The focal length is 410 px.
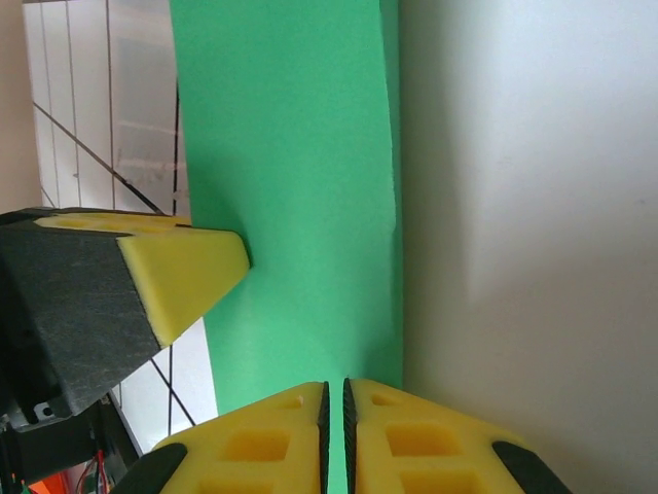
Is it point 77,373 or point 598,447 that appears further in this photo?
point 77,373

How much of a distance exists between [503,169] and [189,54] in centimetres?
9.8

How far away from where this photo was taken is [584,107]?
0.208 ft

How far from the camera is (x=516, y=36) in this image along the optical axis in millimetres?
69

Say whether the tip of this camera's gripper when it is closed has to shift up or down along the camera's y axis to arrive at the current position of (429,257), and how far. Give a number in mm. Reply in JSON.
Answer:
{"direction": "up", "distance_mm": 33}

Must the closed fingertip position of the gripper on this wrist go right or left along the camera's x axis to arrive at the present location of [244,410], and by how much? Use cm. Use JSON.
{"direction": "left", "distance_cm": 1.8}

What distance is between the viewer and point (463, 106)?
0.257ft

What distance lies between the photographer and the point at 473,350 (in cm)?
8.4

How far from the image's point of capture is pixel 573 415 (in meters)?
0.071

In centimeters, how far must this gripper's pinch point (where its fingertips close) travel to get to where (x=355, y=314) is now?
2.0

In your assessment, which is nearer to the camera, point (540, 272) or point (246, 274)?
point (540, 272)

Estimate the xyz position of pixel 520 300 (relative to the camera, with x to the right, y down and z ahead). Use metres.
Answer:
(0.036, 0.009, 0.075)

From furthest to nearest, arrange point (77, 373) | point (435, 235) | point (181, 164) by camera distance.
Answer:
point (181, 164) → point (77, 373) → point (435, 235)

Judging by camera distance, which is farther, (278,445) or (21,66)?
(21,66)

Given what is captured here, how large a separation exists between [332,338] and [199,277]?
46 mm

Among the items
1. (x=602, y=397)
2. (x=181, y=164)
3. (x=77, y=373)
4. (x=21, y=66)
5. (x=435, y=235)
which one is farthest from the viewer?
(x=21, y=66)

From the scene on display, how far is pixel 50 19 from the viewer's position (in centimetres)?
33.5

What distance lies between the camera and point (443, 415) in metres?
0.072

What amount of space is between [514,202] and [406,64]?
3.8cm

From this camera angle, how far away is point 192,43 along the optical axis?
12.0cm

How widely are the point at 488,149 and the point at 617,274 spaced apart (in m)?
0.030

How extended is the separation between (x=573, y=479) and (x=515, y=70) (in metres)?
0.073

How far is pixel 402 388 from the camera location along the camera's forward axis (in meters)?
0.101

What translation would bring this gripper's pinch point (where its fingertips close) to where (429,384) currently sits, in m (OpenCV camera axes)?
(0.021, -0.004, 0.001)

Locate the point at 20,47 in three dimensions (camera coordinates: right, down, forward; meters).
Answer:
(-0.346, -0.228, 0.451)

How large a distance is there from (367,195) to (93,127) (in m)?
0.272

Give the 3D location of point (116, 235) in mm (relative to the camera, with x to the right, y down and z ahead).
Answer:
(-59, -4, 112)
